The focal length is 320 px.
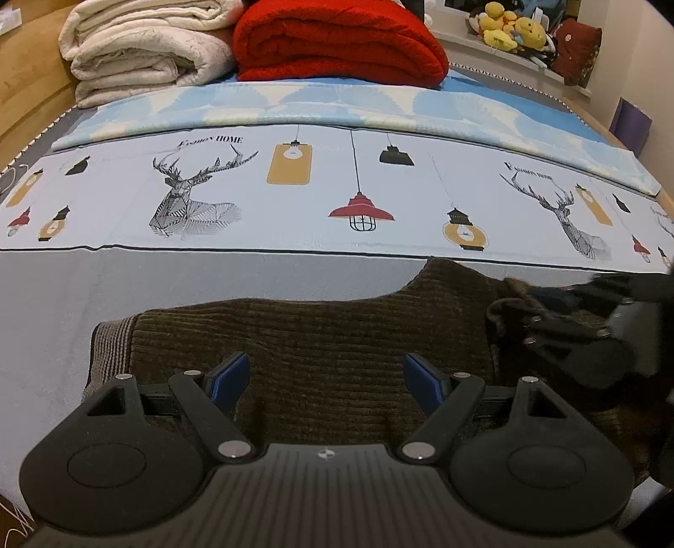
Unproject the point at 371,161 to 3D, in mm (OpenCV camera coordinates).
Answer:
(67, -190, 464)

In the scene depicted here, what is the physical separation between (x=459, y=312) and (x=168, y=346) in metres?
0.240

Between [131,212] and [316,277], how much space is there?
0.928 feet

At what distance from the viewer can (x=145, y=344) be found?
20.4 cm

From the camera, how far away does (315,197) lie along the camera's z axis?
39.8cm

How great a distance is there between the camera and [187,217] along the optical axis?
1.197 ft

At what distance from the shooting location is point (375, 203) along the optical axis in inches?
15.61

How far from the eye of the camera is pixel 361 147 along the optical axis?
491mm

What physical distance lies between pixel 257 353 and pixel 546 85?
5.441 feet

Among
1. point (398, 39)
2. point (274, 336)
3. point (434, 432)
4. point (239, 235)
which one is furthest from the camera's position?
point (398, 39)

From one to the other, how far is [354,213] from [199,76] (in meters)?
0.617

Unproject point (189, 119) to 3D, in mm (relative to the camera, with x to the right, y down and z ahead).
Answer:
(-285, -335, 534)

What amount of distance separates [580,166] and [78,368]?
1034 millimetres

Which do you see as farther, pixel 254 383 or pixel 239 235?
pixel 239 235

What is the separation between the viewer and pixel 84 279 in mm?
295

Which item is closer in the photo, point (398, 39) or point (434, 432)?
point (434, 432)

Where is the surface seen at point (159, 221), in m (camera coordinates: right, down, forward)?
(-0.219, -0.080, 0.359)

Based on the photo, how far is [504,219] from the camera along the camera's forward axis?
401 mm

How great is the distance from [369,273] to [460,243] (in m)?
0.134

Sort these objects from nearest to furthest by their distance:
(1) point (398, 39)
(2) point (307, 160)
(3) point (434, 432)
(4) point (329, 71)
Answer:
(3) point (434, 432) < (2) point (307, 160) < (1) point (398, 39) < (4) point (329, 71)

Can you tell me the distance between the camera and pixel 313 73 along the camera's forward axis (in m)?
0.687

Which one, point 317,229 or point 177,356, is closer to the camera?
point 177,356

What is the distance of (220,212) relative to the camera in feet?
1.220
